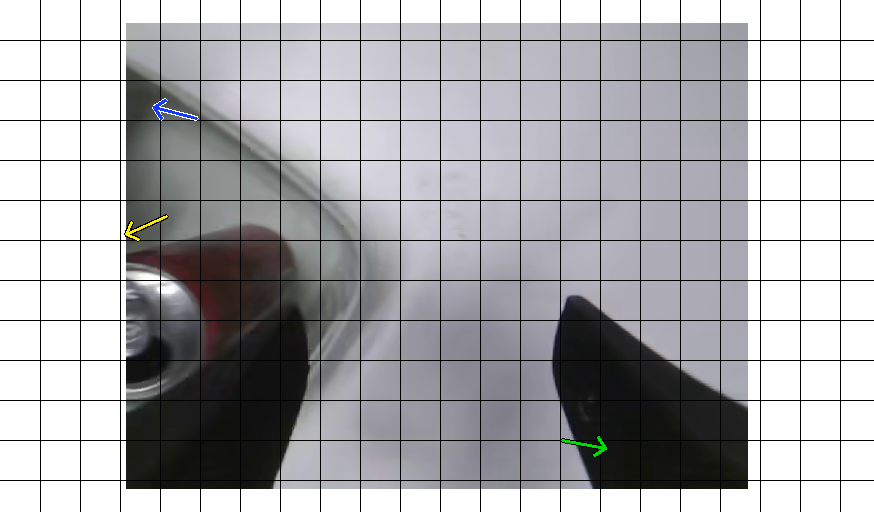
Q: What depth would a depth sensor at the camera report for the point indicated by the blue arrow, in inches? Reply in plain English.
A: The depth is 12.7 in.
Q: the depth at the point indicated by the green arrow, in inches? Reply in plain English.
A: That's 3.7 in.
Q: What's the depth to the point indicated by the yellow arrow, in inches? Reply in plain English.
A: I'd say 12.9 in.
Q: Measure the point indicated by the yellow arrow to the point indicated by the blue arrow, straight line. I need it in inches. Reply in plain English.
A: My estimate is 3.5 in.
